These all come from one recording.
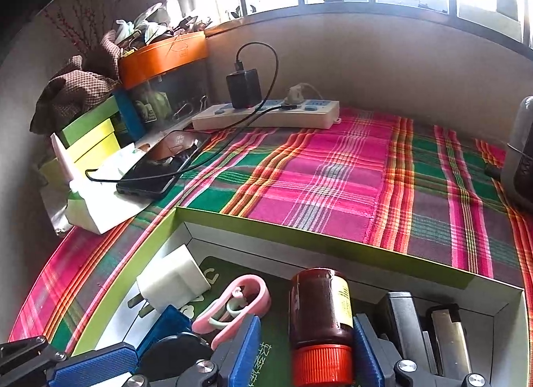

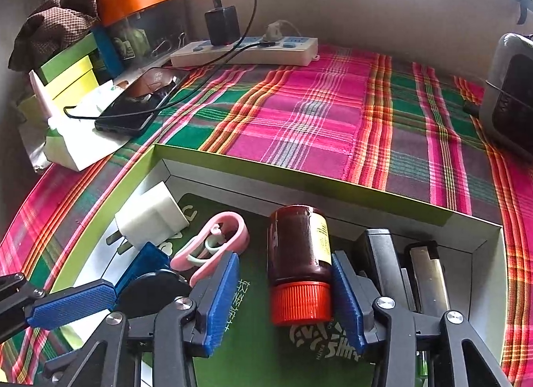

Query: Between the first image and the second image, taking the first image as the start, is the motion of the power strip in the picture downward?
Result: No
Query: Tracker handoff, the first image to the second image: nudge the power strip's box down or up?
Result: Up
